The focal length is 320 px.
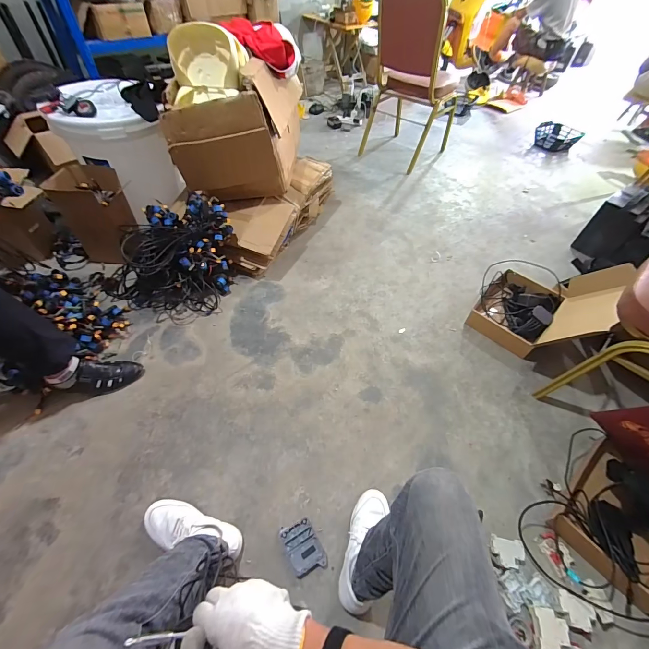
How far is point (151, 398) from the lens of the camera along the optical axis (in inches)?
41.31

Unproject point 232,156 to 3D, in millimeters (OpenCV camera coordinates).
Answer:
(-343, -629, 1204)

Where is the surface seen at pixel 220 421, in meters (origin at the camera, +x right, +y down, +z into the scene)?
(-0.330, 0.309, 1.024)

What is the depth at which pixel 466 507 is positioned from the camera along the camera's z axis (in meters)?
0.488

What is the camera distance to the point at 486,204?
1802mm

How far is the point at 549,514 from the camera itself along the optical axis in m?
0.896

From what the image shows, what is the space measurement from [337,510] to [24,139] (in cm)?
237.4

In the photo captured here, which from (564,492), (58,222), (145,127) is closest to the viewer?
(564,492)

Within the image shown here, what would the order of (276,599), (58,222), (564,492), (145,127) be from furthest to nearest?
(58,222)
(145,127)
(564,492)
(276,599)

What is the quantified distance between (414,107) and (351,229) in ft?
4.764

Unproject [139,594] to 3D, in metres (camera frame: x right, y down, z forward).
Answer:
(-0.300, 0.439, 0.524)

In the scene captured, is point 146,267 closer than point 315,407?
No

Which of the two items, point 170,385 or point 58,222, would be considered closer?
point 170,385

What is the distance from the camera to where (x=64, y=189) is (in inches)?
50.07

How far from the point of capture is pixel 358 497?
904 mm

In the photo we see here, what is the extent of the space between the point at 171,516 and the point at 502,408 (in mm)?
1050

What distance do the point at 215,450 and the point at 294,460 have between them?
24.4cm

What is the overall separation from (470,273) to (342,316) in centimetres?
65.6

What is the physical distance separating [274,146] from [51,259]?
112.9cm

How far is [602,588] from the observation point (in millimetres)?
774

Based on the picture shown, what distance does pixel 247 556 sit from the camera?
79.7 centimetres

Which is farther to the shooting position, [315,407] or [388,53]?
[388,53]

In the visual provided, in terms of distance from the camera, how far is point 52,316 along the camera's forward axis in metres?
1.084
